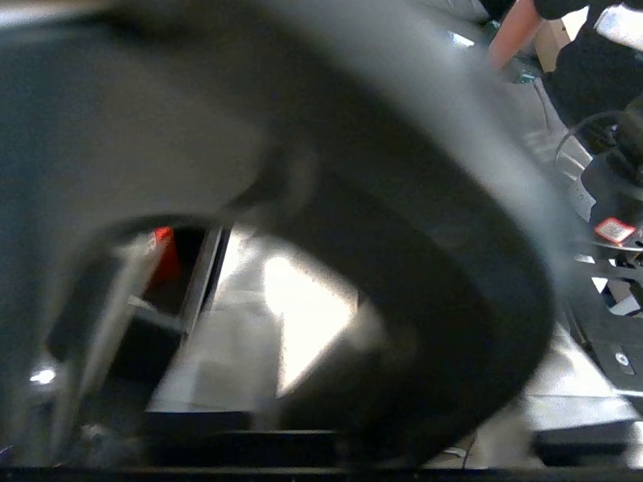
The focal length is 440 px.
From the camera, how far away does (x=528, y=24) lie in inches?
43.46

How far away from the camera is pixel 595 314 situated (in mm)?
413

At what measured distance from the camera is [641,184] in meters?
0.436

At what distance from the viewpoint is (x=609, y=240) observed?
18.39 inches

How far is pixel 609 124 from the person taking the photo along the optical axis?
497mm

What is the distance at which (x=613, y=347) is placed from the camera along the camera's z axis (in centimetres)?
38.6
